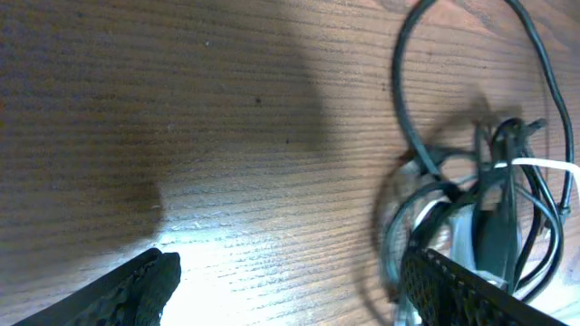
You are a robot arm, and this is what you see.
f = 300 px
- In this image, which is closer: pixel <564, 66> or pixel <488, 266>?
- pixel <488, 266>
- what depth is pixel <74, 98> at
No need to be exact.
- 9 cm
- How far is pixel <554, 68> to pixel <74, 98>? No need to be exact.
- 31 cm
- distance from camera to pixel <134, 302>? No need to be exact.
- 8 cm
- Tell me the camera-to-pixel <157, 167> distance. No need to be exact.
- 10 cm
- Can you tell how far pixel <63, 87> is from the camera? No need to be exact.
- 9 cm
